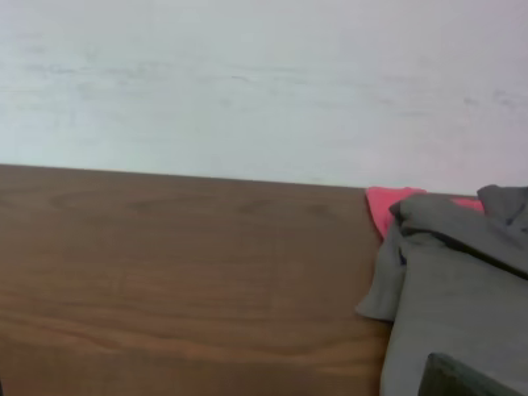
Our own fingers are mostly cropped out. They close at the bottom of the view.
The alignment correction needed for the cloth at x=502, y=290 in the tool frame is 230 millimetres right and 106 millimetres down.
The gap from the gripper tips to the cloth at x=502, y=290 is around 331 millimetres.
